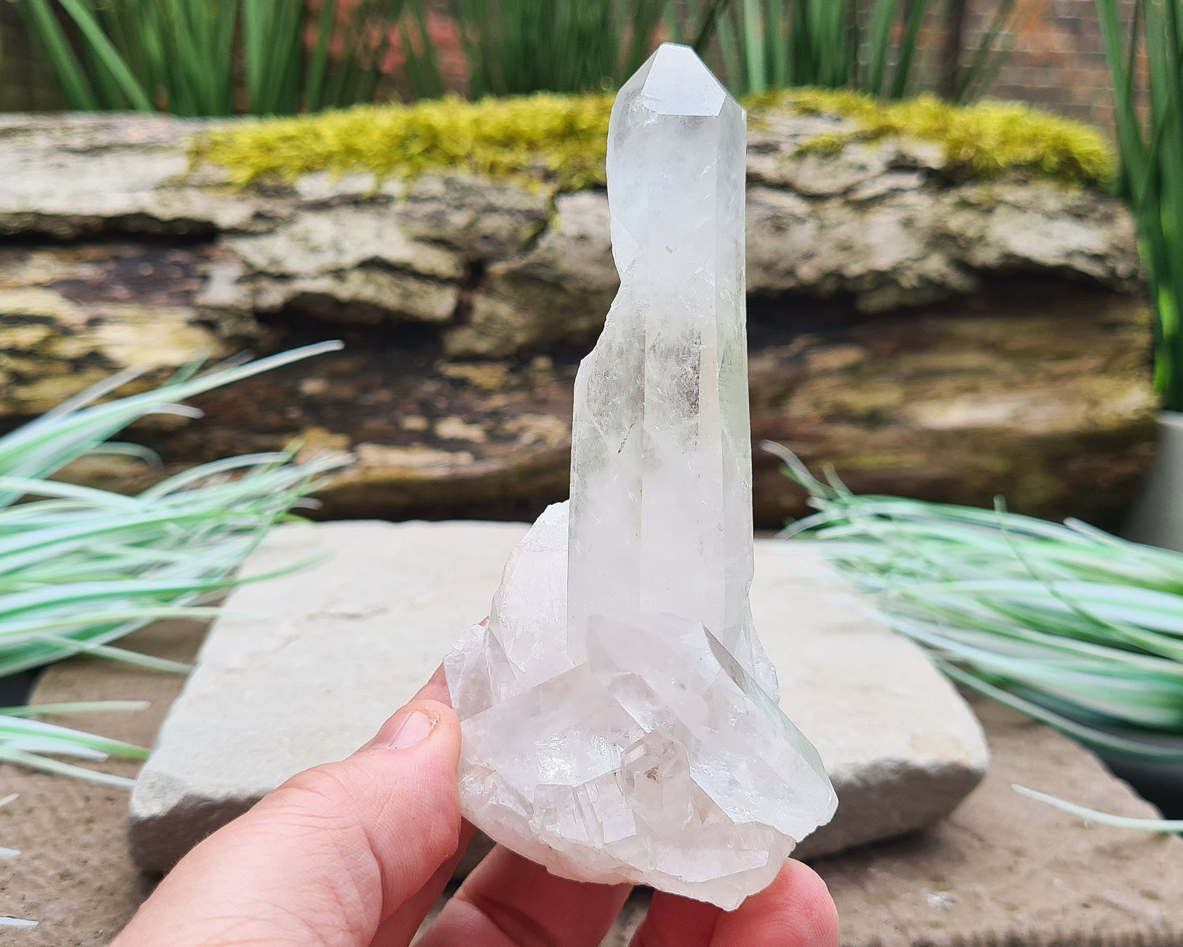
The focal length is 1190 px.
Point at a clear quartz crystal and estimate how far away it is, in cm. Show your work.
Position in the image: (646, 559)
Opposite edges: (622, 878), (681, 50)
Apparent size = √((681 - 622)² + (878 - 50)²) = 830 px
Actual size ≈ 13.0 cm
Depth = focal length · actual size / apparent size = 1190 · 13.0 / 830 = 18.6 cm
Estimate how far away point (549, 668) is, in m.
0.197
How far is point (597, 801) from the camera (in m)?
0.182
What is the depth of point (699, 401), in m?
0.186
